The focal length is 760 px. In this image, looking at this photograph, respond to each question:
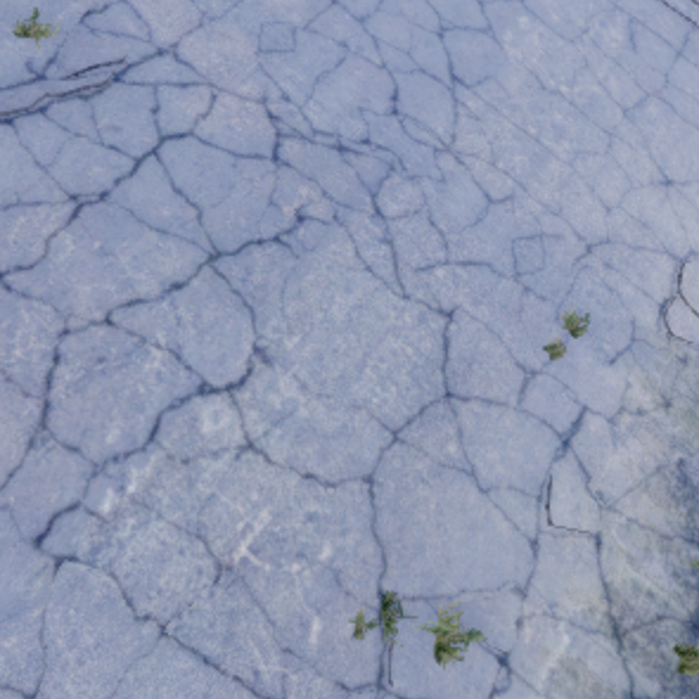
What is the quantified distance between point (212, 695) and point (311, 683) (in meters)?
0.64

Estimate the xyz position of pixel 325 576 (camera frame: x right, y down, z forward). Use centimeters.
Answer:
(-19, 148, 546)

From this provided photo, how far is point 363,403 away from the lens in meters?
5.95

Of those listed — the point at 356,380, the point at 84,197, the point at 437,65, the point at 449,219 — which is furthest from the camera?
the point at 437,65

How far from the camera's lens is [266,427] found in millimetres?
5580

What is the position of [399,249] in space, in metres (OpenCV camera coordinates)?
(0.41, -0.90, 6.51)

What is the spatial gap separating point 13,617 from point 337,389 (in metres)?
2.59

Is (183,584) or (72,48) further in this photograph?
(72,48)

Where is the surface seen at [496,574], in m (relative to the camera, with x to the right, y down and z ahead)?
(1.04, 1.57, 5.99)

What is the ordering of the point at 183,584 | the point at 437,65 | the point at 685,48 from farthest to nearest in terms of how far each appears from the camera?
the point at 685,48 → the point at 437,65 → the point at 183,584

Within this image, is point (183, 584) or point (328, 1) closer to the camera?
point (183, 584)

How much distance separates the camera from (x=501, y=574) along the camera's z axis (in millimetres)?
6008

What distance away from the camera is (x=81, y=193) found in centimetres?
549

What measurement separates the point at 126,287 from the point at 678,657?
5019mm

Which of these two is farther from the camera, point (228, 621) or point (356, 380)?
point (356, 380)

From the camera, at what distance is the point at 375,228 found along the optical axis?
6481 mm

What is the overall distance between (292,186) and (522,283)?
7.46 ft

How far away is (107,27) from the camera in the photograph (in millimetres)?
5983

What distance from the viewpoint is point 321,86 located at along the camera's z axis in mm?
6714

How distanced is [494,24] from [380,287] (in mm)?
3666

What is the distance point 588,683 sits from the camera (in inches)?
238

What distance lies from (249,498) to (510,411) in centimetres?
233

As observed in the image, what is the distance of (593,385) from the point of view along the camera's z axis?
272 inches
